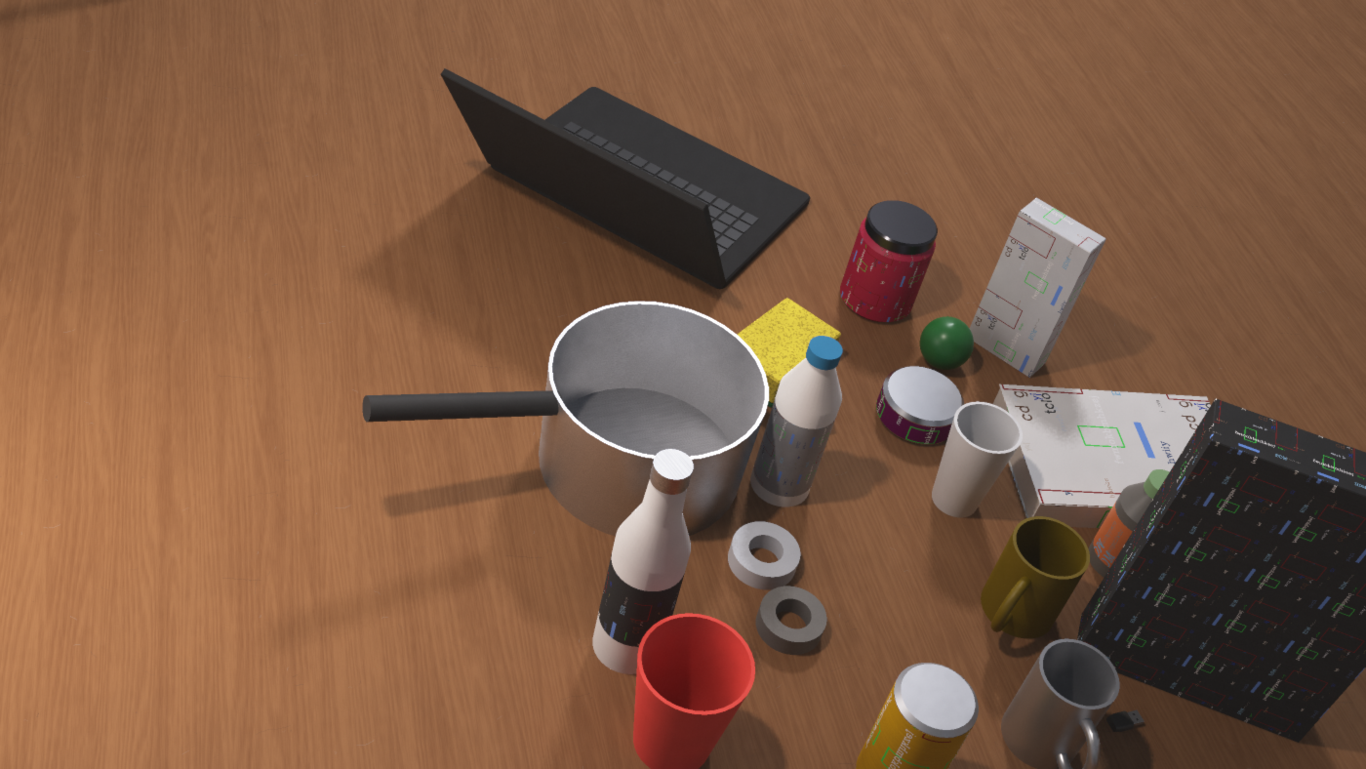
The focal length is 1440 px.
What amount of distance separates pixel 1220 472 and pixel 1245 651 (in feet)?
0.67

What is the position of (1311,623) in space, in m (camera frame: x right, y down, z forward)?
(0.515, 0.195, 1.176)

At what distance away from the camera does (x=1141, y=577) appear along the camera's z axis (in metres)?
1.21

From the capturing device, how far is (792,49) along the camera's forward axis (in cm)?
195.1

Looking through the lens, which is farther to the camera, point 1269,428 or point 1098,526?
point 1098,526

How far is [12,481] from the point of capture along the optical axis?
122.7 centimetres

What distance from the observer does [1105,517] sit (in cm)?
140.2

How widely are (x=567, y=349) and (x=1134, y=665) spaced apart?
584 millimetres

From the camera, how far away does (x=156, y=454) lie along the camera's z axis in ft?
4.18

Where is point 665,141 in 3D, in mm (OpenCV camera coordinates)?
(-21, -293, 1727)

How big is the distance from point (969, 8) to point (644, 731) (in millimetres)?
1381

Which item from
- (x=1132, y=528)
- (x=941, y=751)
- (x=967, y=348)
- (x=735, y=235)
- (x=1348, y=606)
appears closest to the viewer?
(x=941, y=751)

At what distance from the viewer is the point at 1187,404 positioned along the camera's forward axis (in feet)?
4.98

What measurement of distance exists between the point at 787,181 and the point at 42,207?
0.83 metres

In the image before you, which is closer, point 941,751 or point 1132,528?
point 941,751

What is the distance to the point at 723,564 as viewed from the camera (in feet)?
4.26

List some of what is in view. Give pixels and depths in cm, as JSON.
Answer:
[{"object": "bottle", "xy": [645, 565], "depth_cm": 110.0}, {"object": "can", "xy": [918, 405], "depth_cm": 144.1}]

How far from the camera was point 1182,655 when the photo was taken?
1.25 meters
